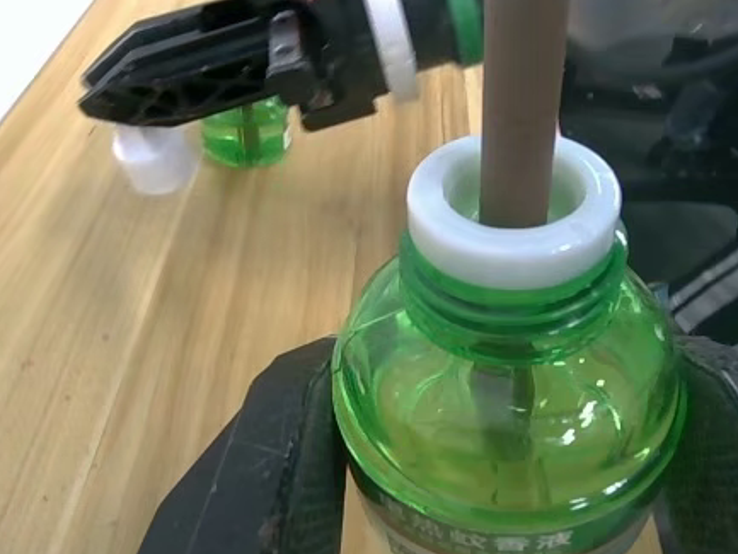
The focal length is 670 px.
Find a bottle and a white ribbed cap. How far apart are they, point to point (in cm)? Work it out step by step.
Bottle: pixel (508, 391), depth ≈ 7.1 cm
White ribbed cap: pixel (547, 254), depth ≈ 6.1 cm
Gap across the image ≈ 1.4 cm
Depth gap = 7.1 - 6.1 = 1.0 cm
Straight-line distance = √(gap across the image² + depth gap²) = √(1.4² + 1.0²) = 1.7 cm
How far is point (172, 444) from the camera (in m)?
0.217
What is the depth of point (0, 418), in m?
0.214
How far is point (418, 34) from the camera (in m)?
0.200
